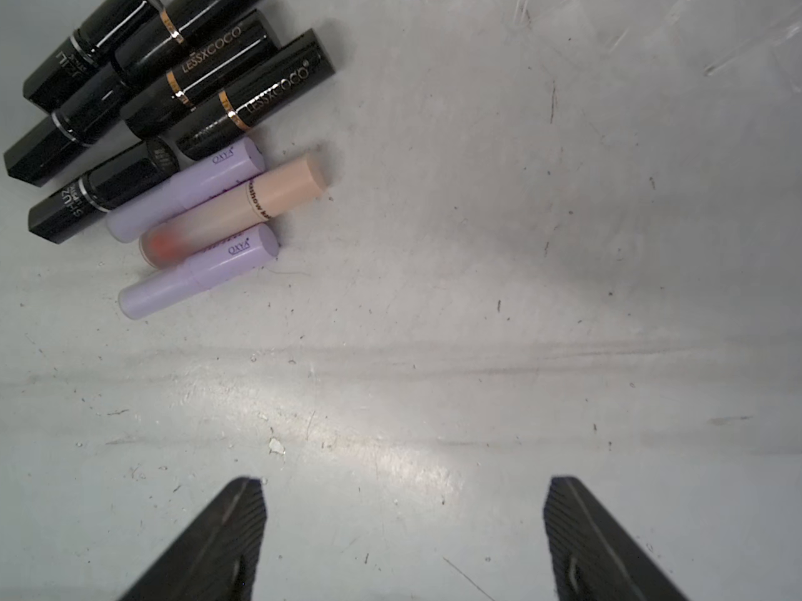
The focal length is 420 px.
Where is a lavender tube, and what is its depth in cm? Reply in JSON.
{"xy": [243, 251], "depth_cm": 19.7}
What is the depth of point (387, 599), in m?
0.21
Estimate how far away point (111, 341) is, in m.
0.23
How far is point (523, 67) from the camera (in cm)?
18.5
